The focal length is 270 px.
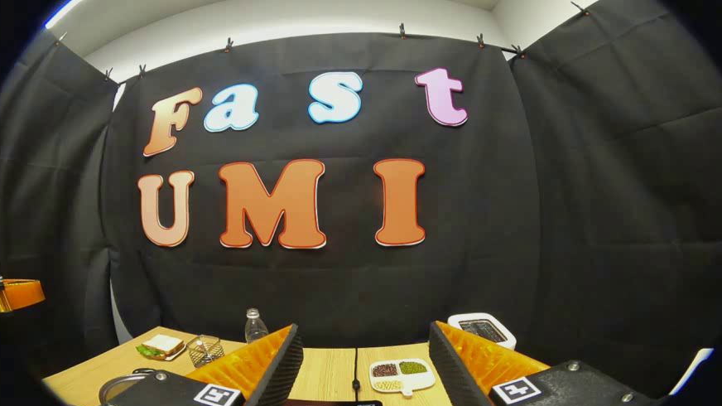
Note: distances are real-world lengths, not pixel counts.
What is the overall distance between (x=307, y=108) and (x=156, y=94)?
0.783m

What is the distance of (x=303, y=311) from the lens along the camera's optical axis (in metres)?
0.813

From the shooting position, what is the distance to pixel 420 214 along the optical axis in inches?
34.00

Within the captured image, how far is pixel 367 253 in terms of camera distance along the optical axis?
842 mm

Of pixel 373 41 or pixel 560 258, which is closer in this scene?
pixel 560 258

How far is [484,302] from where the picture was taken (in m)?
0.829

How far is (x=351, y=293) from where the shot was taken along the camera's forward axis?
0.825 meters

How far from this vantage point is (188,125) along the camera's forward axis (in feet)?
2.798

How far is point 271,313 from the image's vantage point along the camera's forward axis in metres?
0.810

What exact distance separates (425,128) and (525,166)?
1.413 feet

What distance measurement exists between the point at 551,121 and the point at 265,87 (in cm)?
114.5

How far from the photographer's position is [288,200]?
2.778 ft

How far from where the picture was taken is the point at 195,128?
33.69 inches

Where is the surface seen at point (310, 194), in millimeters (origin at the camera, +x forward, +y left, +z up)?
(852, 166, 33)

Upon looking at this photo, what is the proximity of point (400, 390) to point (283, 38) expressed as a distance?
1477mm

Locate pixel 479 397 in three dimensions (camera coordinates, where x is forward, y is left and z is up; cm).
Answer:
(5.8, -4.0, -7.3)

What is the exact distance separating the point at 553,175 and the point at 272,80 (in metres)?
1.167

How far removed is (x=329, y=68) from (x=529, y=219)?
1.018 meters

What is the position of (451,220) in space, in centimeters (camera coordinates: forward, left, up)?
(86.2, -30.8, -6.7)
